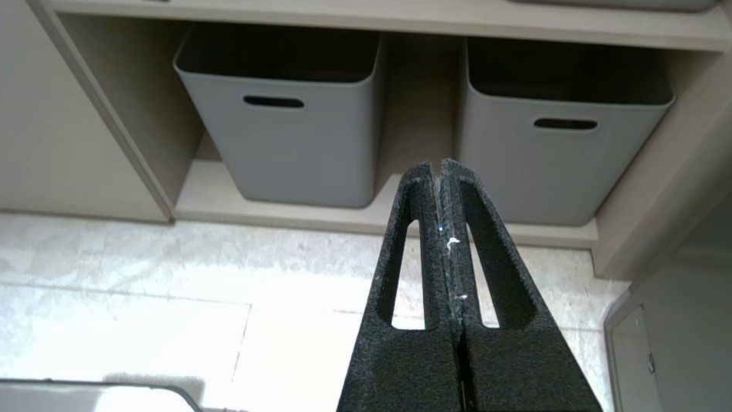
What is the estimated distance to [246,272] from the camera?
0.841m

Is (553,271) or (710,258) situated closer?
(710,258)

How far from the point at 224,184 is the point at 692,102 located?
0.714 m

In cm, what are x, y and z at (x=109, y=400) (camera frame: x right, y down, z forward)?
(-24.3, 18.4, 49.0)

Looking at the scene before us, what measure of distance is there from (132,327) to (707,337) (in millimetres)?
776

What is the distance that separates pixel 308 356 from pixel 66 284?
1.377ft

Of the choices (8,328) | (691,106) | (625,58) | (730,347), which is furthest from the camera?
(8,328)

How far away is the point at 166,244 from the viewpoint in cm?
87.4

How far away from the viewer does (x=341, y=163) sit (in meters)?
0.737

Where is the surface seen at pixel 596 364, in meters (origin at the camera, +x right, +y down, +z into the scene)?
(0.353, 0.242, 0.743)

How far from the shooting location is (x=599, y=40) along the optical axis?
1.605ft

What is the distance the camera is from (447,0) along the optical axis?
1.678 ft

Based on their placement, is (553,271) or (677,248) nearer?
(677,248)

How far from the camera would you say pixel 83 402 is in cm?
49.0

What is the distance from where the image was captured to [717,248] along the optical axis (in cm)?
47.9

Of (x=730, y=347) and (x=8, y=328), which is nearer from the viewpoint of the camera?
(x=730, y=347)

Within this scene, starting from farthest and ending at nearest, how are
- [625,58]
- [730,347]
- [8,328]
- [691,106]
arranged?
1. [8,328]
2. [625,58]
3. [691,106]
4. [730,347]

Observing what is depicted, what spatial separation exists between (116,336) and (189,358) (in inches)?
4.92

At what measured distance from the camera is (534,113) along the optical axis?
1.920ft

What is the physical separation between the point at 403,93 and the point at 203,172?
1.347 ft

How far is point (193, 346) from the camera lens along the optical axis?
0.776m

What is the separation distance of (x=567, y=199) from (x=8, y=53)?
74.6 cm

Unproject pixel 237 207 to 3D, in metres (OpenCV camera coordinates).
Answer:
(-0.218, 0.002, 0.865)
